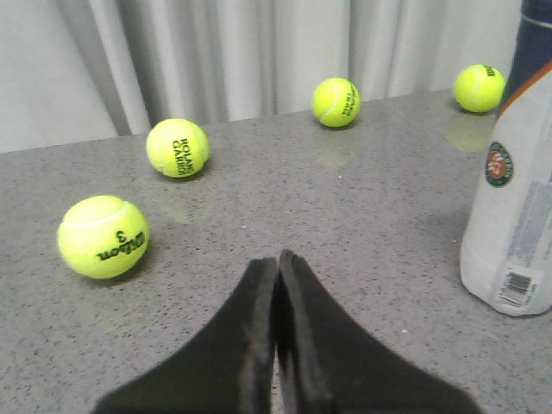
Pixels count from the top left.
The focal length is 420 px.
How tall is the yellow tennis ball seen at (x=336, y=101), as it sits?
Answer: 6.4cm.
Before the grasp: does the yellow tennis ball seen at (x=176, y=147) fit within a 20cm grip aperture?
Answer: Yes.
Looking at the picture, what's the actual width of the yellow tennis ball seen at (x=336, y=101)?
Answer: 6.3cm.
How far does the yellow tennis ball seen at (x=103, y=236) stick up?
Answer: 6.6cm.
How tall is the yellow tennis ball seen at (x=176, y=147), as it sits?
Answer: 6.4cm.
